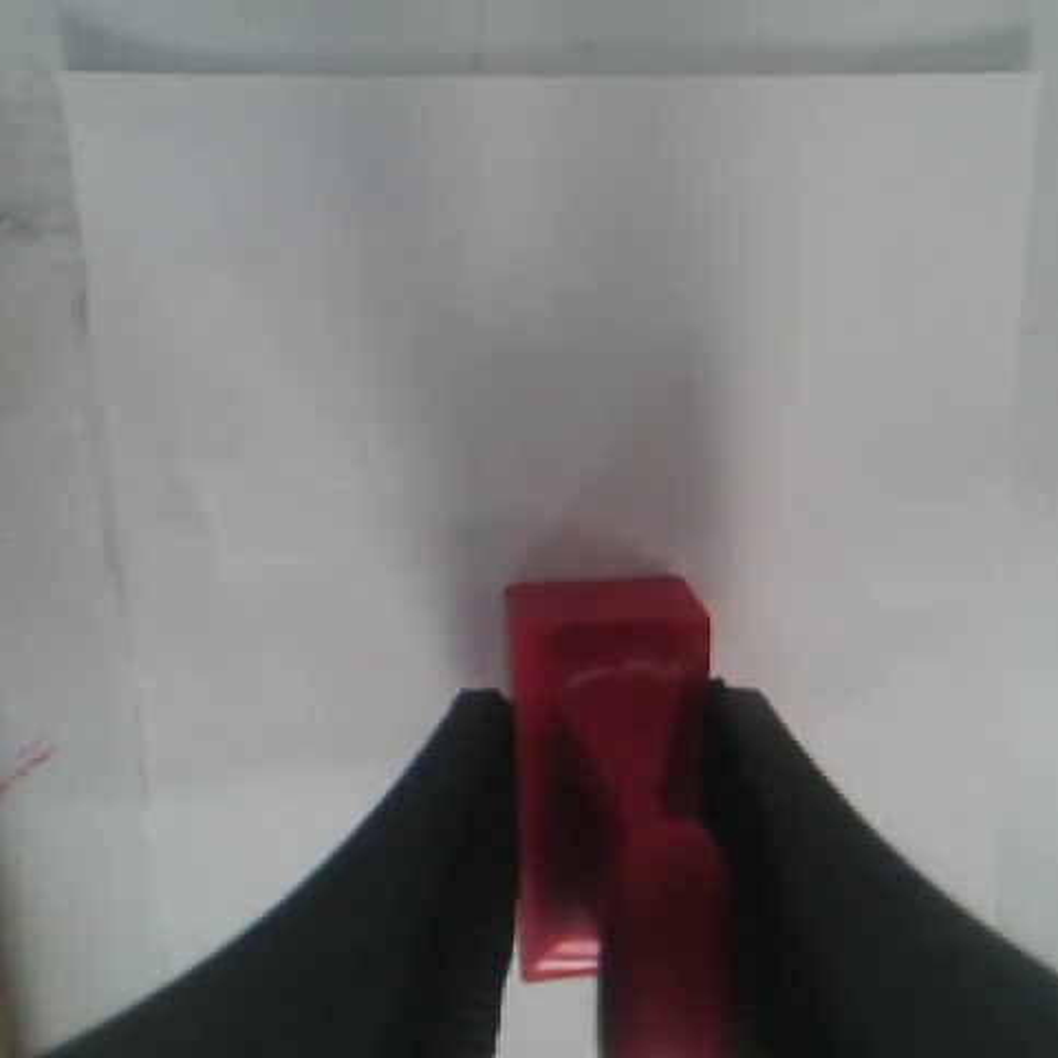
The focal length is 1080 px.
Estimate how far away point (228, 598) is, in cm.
12.0
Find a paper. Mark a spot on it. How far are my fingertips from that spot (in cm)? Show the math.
Where the fingertips would meet: at (608, 769), depth ≈ 12.0 cm
Paper: at (444, 340), depth ≈ 11.8 cm
Ahead = object depth - fingertip depth = 11.8 - 12.0 = -0.2 cm
Right of the fingertips ≈ -1.8 cm
Down from the fingertips ≈ -4.7 cm
Distance = sqrt(ahead^2 + right^2 + down^2) = sqrt((-0.2)^2 + (-1.8)^2 + (-4.7)^2) = 5.0 cm
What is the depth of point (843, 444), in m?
0.126
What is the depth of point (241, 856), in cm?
12.6
